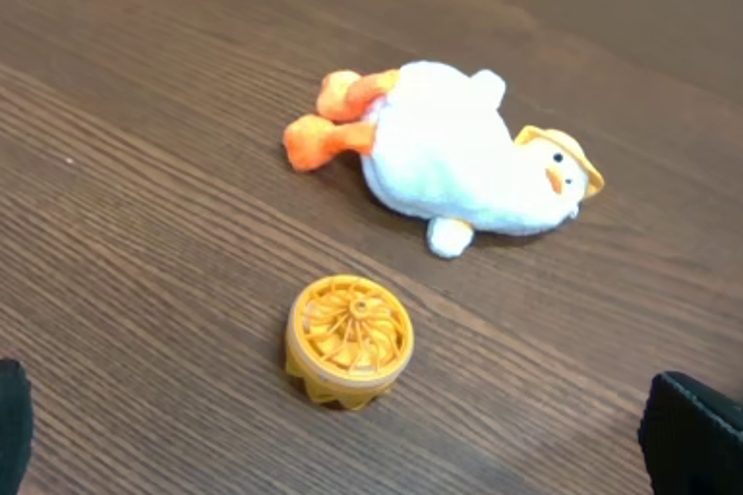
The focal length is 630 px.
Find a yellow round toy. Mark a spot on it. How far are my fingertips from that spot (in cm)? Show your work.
Where the fingertips would meet: at (334, 393), depth ≈ 9.5 cm
Yellow round toy: at (349, 323), depth ≈ 25.1 cm
Ahead = object depth - fingertip depth = 25.1 - 9.5 = 15.6 cm
Right of the fingertips ≈ 0.4 cm
Down from the fingertips ≈ 2.7 cm
Total distance = √(ahead² + right² + down²) = √(15.6² + 0.4² + 2.7²) = 15.8 cm
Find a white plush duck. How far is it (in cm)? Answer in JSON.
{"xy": [469, 178], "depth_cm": 31.0}
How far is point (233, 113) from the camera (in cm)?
37.3
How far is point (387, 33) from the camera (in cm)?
49.3
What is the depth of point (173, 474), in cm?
21.8
